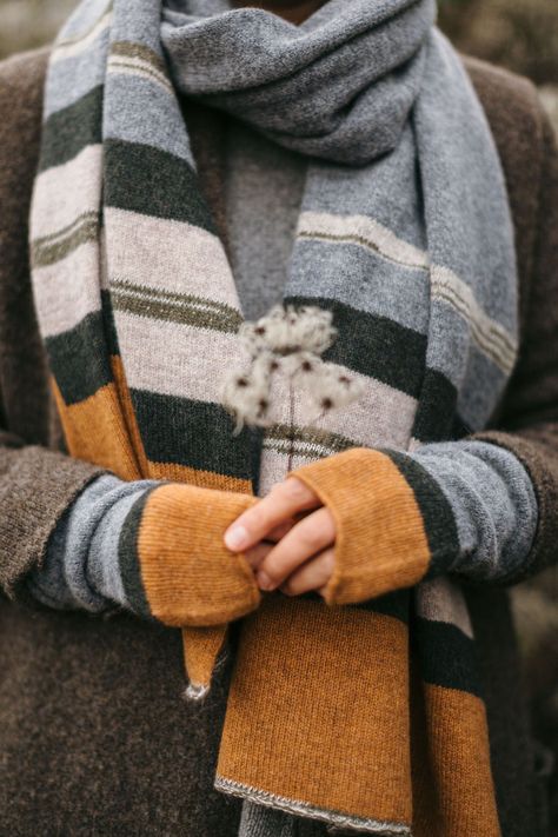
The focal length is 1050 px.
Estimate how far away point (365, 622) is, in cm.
82.6
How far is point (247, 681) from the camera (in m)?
0.821
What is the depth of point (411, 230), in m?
0.930
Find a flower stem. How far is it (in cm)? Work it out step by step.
Pixel: (292, 425)
Endpoints: (291, 377), (291, 470)
Size in the image = 470 − 377 = 93 px
Real size ≈ 7.5 cm
Distance from the camera = focal length × real size / size in the image = 1050 × 7.5 / 93 = 84.7 cm
